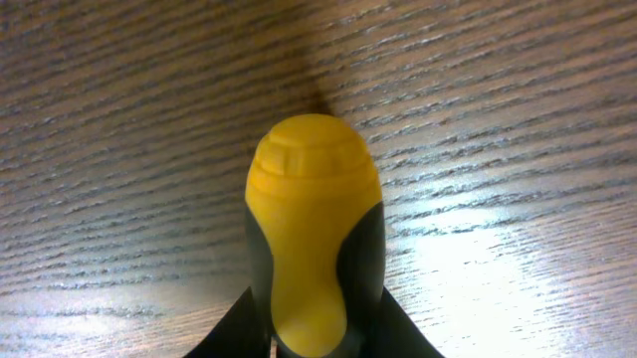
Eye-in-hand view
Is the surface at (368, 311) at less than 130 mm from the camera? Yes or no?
Yes
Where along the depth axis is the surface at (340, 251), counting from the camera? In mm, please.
Roughly 63 mm.
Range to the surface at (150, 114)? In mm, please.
About 78 mm from the camera.
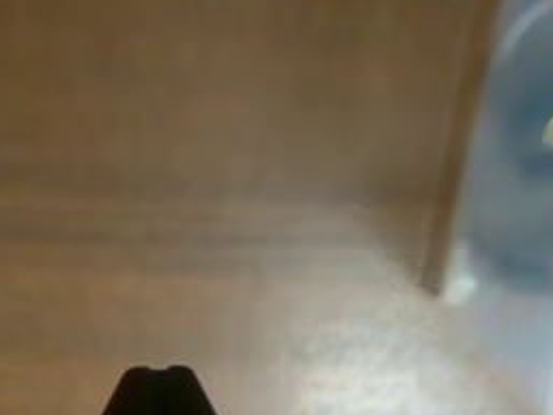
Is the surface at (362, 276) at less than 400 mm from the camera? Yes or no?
Yes
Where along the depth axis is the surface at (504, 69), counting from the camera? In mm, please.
Roughly 327 mm.
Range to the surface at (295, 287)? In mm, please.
About 333 mm from the camera.
